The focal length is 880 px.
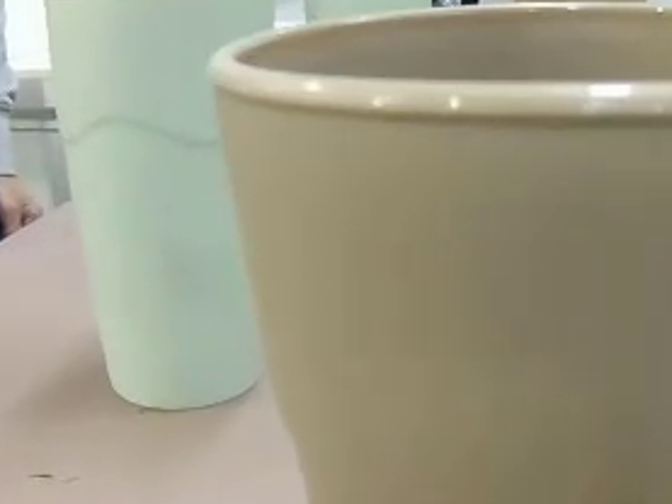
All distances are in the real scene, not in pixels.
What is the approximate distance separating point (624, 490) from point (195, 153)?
0.253 m

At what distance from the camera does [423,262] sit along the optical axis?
0.063 meters

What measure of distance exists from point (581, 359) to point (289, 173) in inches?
1.04

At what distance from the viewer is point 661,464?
66mm

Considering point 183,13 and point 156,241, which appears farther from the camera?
point 156,241

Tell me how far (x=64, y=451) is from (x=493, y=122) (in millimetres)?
292

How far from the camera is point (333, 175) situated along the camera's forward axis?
65mm

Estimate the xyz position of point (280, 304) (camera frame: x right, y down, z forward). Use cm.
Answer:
(-0.5, 0.5, 7.8)

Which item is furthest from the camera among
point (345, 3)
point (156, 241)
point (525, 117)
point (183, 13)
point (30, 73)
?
point (30, 73)

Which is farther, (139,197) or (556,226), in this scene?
(139,197)

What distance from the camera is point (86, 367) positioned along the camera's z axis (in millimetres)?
376

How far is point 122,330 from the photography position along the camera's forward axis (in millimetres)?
335

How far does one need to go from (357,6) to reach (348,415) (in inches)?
19.51

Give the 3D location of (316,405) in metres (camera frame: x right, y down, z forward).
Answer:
(-0.002, 0.014, 0.080)

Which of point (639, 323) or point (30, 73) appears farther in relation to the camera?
point (30, 73)

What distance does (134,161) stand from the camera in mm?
300

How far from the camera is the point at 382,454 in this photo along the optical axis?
2.96 inches

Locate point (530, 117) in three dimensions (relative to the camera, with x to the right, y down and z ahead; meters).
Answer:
(0.012, -0.009, 0.055)

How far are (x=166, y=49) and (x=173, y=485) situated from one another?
14.6cm

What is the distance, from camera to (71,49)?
0.955 ft

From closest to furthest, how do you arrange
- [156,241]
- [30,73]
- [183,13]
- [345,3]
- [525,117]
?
[525,117] → [183,13] → [156,241] → [345,3] → [30,73]

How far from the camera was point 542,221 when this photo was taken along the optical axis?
58 millimetres

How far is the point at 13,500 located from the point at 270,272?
0.248 m
